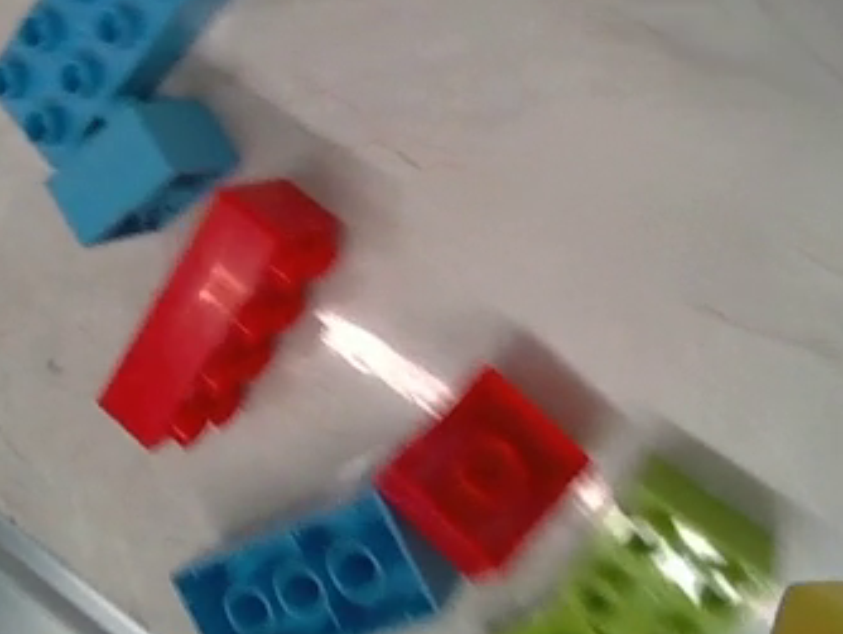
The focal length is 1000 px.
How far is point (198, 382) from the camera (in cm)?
22.5
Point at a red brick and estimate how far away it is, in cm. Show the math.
Location: (220, 309)
Endpoints: (138, 443), (299, 189)
Apparent span = √((299 − 138)² + (443 − 189)²) = 301 px
Actual span ≈ 7.0 cm
Distance = focal length × actual span ÷ apparent span = 1000 × 7.0 ÷ 301 = 23.3 cm
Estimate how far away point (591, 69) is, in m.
0.205
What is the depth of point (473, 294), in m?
0.224
